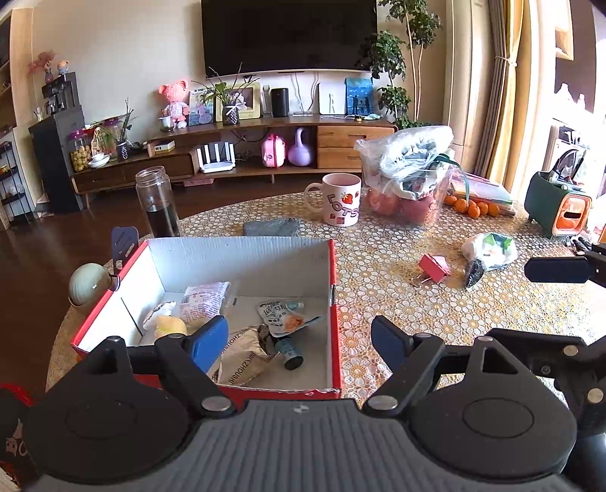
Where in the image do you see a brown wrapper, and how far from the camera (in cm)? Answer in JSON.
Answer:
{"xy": [241, 355], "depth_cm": 29.4}

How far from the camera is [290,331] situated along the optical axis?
1.076 feet

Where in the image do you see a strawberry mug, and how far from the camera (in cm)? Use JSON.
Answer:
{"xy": [341, 199], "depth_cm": 55.0}

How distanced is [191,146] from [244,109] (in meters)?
0.447

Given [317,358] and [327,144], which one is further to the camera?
[327,144]

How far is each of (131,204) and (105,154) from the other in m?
0.478

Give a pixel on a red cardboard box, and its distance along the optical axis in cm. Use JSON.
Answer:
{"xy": [333, 279], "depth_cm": 29.6}

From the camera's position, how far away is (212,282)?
413mm

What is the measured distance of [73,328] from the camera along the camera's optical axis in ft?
1.180

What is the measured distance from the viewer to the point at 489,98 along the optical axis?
51.70 inches

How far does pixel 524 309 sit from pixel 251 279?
0.456 meters

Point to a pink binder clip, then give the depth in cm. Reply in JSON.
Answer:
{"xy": [435, 267], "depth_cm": 42.7}

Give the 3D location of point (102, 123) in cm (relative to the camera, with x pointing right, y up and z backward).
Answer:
(-156.1, 101.7, -166.7)

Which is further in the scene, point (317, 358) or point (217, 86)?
point (217, 86)

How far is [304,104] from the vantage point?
1.841 metres

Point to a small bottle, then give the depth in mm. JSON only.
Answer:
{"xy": [292, 354], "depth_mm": 311}

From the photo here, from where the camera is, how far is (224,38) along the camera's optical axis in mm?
1463

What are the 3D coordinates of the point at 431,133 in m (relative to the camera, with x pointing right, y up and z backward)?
(0.284, 0.256, -0.525)

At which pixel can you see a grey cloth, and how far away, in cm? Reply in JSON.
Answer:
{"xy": [271, 227], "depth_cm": 57.4}

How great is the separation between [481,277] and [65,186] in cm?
270.3

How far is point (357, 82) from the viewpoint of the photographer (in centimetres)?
172.2

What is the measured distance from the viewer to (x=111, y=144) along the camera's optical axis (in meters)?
1.718
